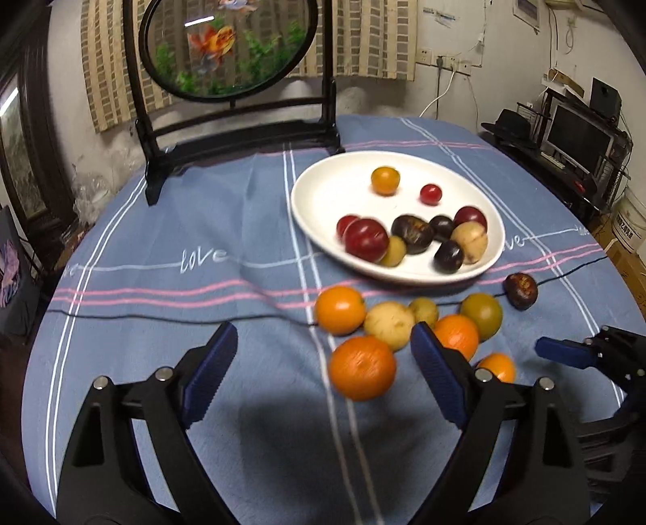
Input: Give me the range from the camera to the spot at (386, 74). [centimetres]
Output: ~77.5 cm
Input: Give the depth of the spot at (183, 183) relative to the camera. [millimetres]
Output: ~370 mm
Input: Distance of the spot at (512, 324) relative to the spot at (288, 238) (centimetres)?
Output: ~24.8 cm
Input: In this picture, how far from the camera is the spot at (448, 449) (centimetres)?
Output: ~11.6 cm
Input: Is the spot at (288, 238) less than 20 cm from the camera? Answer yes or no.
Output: no
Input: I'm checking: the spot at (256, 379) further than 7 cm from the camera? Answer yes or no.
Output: yes
